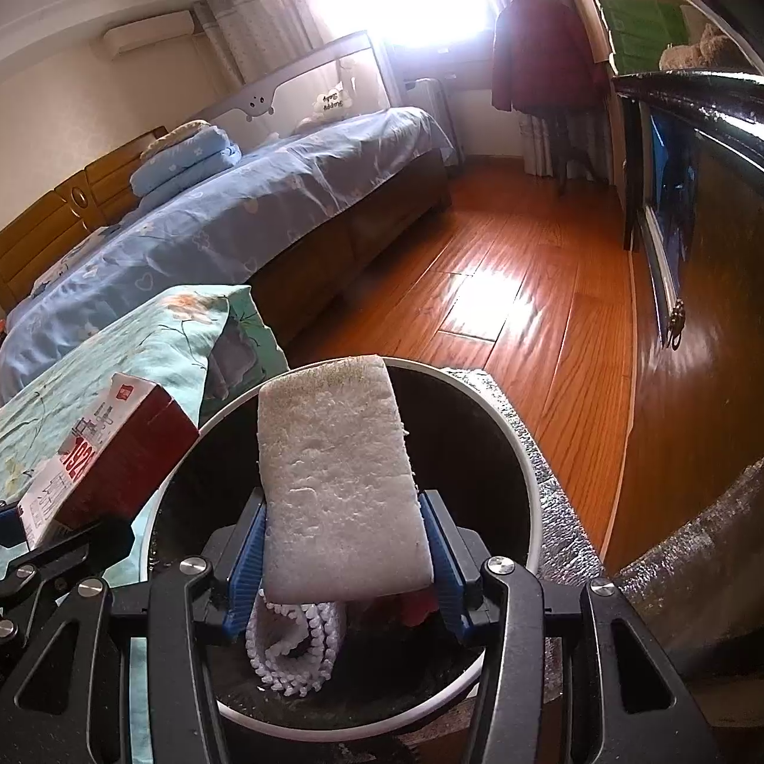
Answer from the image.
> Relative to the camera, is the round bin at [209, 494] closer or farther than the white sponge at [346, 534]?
Farther
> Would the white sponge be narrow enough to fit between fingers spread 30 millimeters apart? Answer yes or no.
No
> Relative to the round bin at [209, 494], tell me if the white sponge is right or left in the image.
Right
